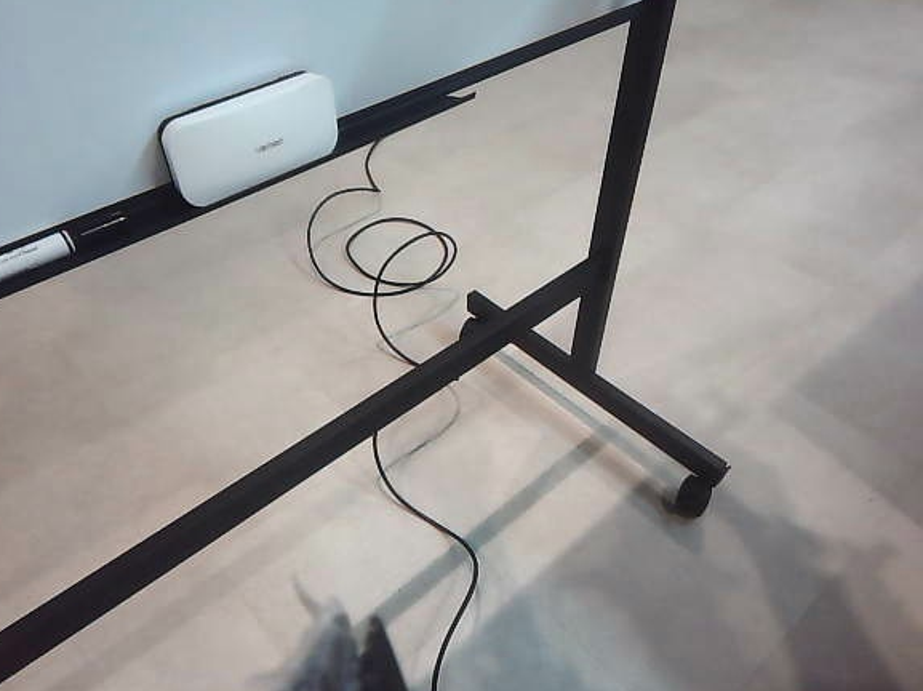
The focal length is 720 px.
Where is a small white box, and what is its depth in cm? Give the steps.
Location: (245, 138)
Endpoints: (170, 168), (334, 107)
Size in the image = sqrt((334 - 170)**2 + (168 - 107)**2) = 175 px
Actual size ~ 12.9 cm
Distance = focal length * actual size / size in the image = 720 * 12.9 / 175 = 53.1 cm
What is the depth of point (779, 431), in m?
1.207
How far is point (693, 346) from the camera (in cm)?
135.2
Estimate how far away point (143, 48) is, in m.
0.449
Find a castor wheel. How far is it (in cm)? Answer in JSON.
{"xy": [693, 495], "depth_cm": 106.7}
